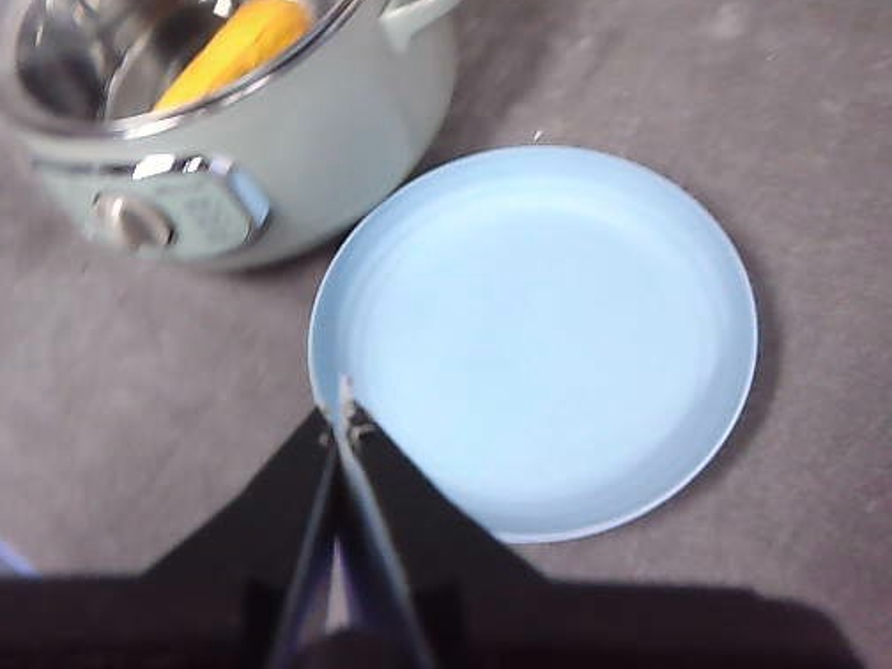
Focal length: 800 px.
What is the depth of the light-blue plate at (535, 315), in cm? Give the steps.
Physical size ~ 19.6 cm
Edges: (379, 207), (714, 454)
Size in pixels = sqrt((714 - 379)**2 + (454 - 207)**2) = 416 px
Distance from the camera = focal length * physical size / size in pixels = 800 * 19.6 / 416 = 37.7 cm
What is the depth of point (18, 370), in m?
0.473
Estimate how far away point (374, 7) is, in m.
0.356
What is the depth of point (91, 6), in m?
0.469
